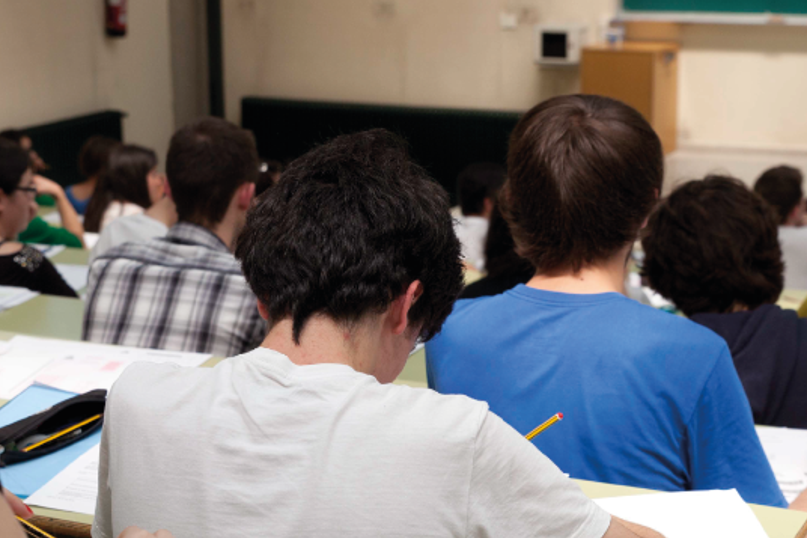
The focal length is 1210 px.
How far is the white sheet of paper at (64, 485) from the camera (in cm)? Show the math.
Endpoints: (25, 497), (96, 497)
Actual size ≈ 10.1 cm
Size in the image = 96 - 25 = 71 px
Distance = focal length · actual size / size in the image = 1210 · 10.1 / 71 = 172.1 cm
